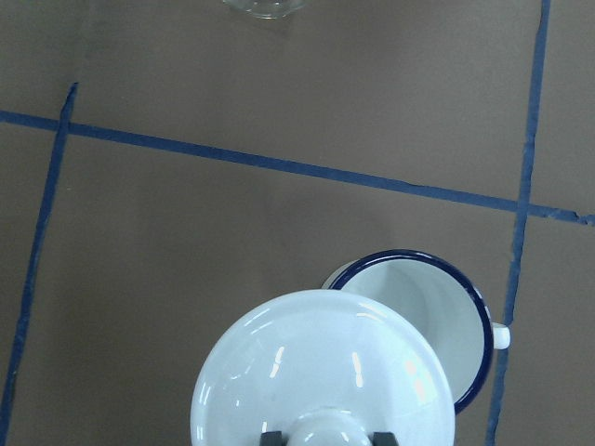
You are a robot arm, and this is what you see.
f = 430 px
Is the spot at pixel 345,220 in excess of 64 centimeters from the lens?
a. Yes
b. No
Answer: b.
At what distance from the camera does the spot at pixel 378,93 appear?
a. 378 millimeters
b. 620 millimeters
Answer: a.
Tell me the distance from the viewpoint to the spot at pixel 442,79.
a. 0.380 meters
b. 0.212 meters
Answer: a.
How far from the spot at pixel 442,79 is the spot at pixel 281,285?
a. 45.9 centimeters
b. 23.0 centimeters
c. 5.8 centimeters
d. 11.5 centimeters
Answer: b.
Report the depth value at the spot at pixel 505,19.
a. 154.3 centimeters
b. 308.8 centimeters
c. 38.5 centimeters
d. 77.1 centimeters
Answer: c.
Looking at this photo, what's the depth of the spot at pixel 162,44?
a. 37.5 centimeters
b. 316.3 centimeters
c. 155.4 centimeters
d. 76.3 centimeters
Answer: a.
